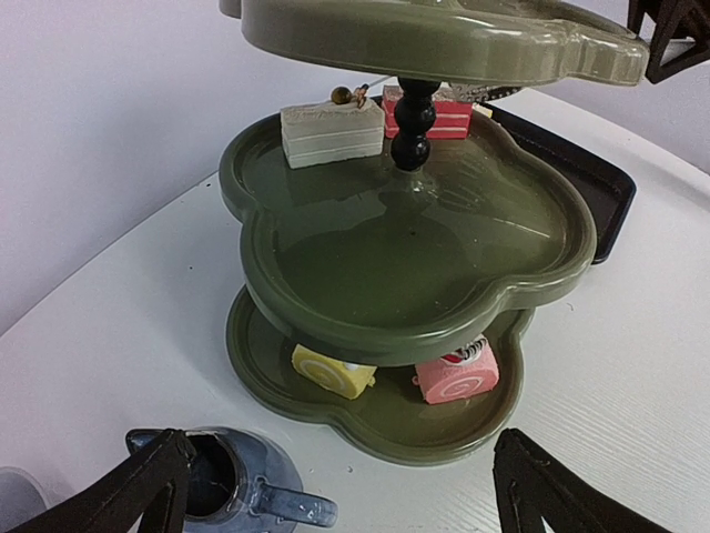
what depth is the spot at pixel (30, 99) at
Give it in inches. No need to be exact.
About 10 in
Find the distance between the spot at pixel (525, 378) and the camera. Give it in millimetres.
About 279 mm
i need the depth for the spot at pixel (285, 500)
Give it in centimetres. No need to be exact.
About 16 cm
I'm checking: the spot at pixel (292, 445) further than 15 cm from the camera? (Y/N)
Y
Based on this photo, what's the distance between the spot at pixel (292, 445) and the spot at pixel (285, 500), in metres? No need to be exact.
About 0.09 m
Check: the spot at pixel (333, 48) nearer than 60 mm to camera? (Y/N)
N
